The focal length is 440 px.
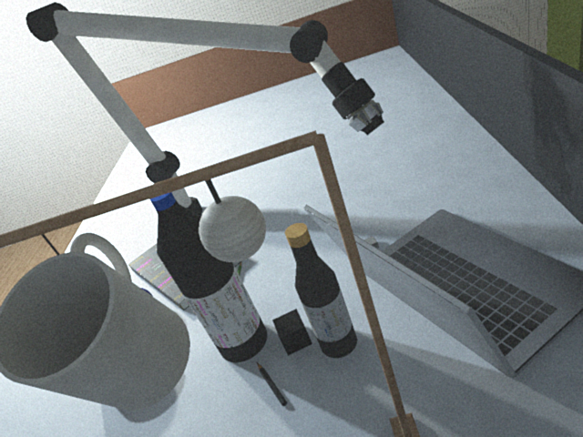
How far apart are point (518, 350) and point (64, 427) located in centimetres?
71.0

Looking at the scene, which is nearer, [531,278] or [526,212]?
[531,278]

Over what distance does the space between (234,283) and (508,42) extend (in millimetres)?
668

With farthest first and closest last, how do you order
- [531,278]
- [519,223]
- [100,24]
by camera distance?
[100,24], [519,223], [531,278]

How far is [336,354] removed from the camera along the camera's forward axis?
67.1 centimetres

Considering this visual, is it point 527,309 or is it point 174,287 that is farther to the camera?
point 174,287

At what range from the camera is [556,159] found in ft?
2.51

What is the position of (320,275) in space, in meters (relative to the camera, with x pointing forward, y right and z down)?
(0.594, 0.038, 0.076)

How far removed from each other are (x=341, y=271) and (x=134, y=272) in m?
0.50

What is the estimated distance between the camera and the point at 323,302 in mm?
607

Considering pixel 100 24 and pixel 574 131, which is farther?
pixel 100 24

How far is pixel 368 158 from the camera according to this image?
44.13 inches

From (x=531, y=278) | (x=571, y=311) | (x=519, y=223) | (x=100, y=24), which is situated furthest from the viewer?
(x=100, y=24)

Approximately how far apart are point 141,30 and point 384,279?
667 mm

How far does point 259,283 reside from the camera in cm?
86.8

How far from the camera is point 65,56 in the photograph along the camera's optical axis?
93.2cm

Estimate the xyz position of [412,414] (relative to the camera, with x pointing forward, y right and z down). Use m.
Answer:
(0.562, 0.153, 0.249)

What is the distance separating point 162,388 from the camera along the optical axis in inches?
12.49

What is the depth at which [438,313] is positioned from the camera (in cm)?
57.0

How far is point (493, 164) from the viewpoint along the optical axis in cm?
94.5

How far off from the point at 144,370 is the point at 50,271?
3.50 inches

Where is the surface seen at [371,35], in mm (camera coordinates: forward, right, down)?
(1716, 309, -710)

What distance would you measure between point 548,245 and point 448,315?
1.029 feet
